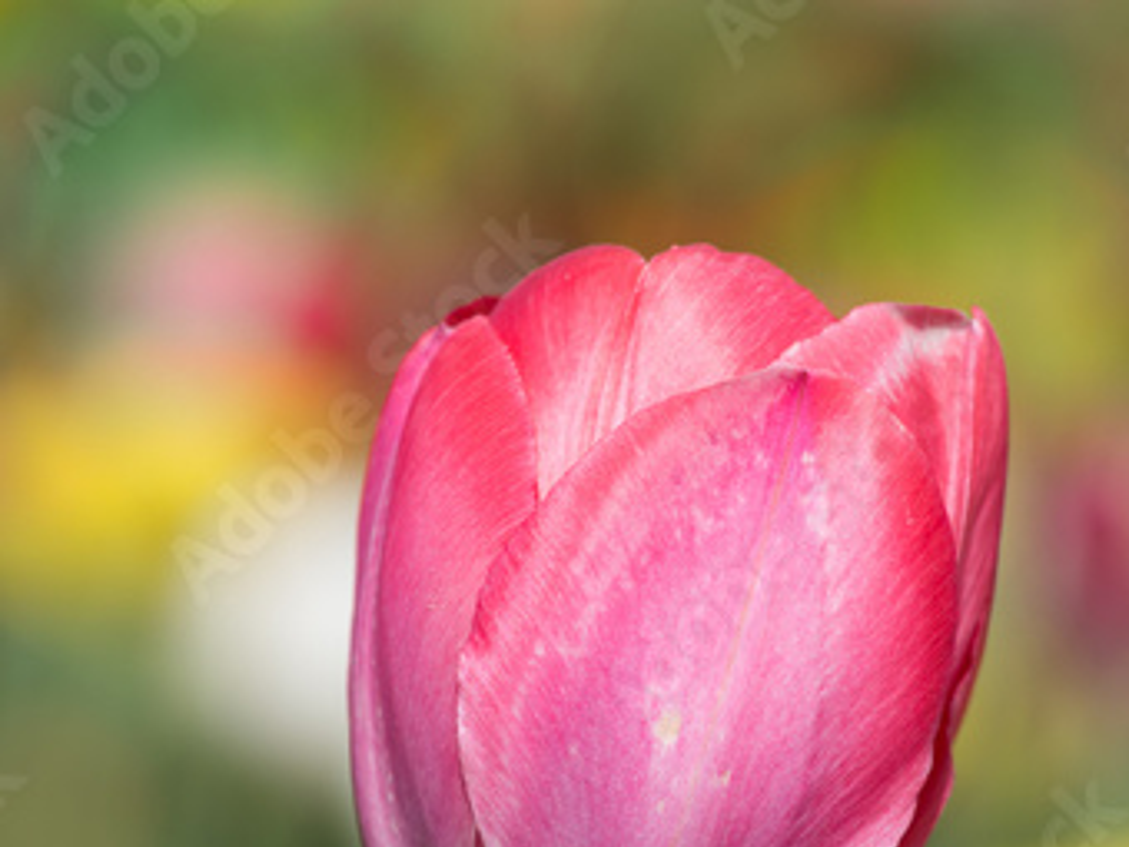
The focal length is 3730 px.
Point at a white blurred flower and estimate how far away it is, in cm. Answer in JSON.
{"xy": [273, 639], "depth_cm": 61.2}
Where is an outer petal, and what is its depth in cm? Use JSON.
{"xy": [420, 639], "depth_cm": 30.2}
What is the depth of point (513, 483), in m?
0.300
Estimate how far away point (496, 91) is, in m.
0.749
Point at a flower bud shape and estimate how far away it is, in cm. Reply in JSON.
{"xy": [665, 626], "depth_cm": 29.6}
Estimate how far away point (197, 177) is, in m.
0.706
